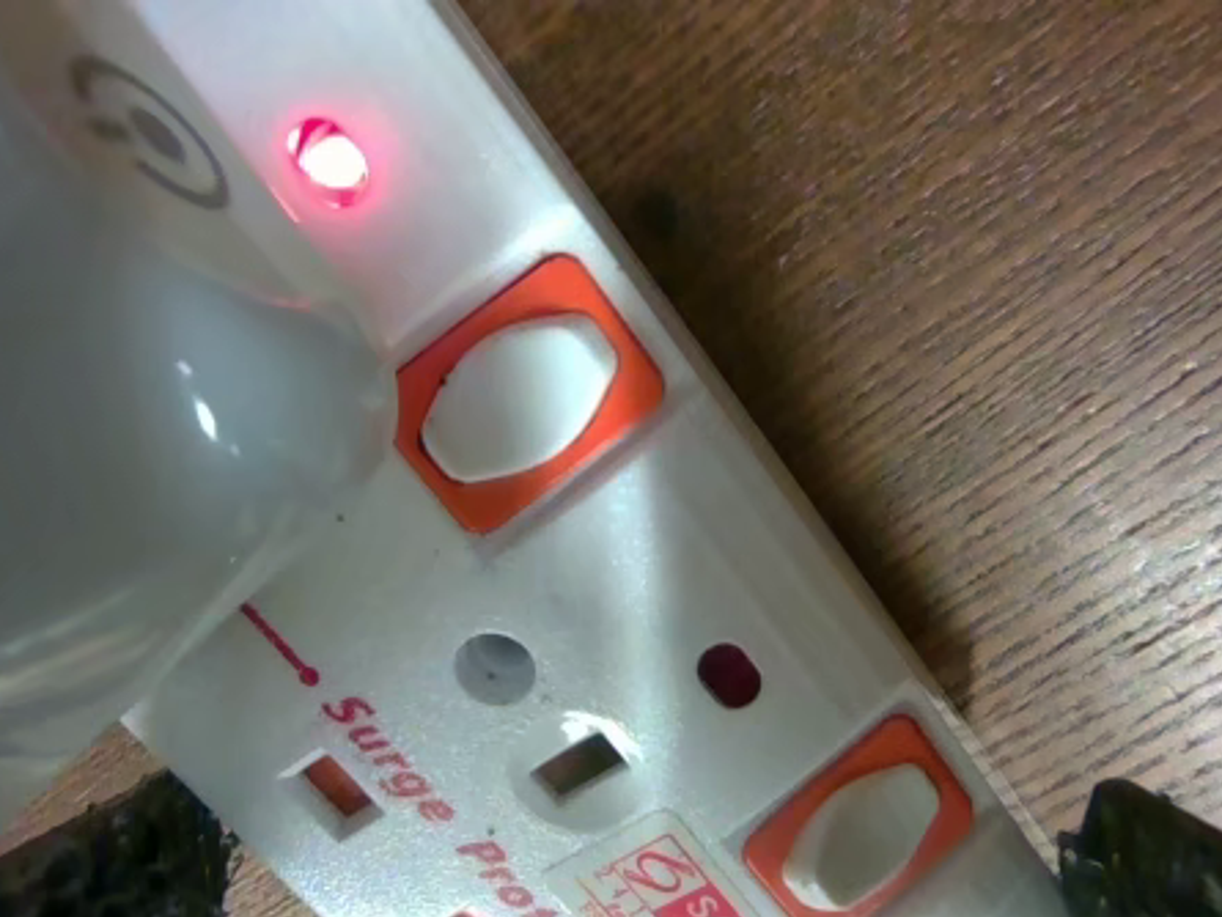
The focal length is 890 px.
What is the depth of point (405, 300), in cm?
7.2
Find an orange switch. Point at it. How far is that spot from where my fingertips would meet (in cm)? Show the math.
Where the fingertips would meet: at (652, 818), depth ~ 9.5 cm
Orange switch: at (866, 827), depth ~ 8.7 cm
Ahead = object depth - fingertip depth = 8.7 - 9.5 = -0.8 cm
Right of the fingertips ~ 2.1 cm
Down from the fingertips ~ -0.2 cm
Total distance = sqrt(ahead**2 + right**2 + down**2) = sqrt((-0.8)**2 + 2.1**2 + (-0.2)**2) = 2.3 cm
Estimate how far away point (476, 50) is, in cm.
7.3
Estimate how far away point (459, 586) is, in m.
0.079
